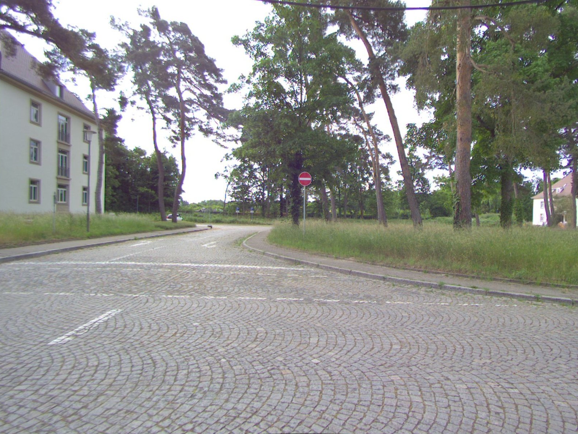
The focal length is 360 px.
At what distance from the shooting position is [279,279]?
8698mm

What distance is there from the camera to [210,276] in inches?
349

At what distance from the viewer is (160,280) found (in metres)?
8.04

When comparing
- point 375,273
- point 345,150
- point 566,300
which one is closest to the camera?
point 566,300

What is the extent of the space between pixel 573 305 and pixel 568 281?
5.20 ft

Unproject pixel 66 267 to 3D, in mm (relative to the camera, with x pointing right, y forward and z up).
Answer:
(-5765, 9538, -1260)

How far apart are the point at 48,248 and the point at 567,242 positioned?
55.0ft

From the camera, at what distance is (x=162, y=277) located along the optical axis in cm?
841

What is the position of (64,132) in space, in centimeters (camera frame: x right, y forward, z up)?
(-2350, 3859, 849)

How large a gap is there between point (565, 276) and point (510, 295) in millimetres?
1951

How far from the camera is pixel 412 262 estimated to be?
10.5 meters

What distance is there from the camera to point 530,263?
29.5ft

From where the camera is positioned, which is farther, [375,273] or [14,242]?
[14,242]

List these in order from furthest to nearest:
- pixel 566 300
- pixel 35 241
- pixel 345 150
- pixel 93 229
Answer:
pixel 345 150 → pixel 93 229 → pixel 35 241 → pixel 566 300

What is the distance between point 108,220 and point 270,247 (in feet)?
43.3

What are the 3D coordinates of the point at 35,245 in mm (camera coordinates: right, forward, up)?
(-9936, 14488, -1058)

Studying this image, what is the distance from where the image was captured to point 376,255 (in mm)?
11447

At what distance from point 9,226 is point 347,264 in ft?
46.7

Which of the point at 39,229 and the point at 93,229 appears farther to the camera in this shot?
the point at 93,229

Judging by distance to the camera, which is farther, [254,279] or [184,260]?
[184,260]

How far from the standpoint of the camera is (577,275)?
8.12 metres

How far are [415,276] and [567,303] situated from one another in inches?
127

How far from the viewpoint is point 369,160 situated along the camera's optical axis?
165 ft
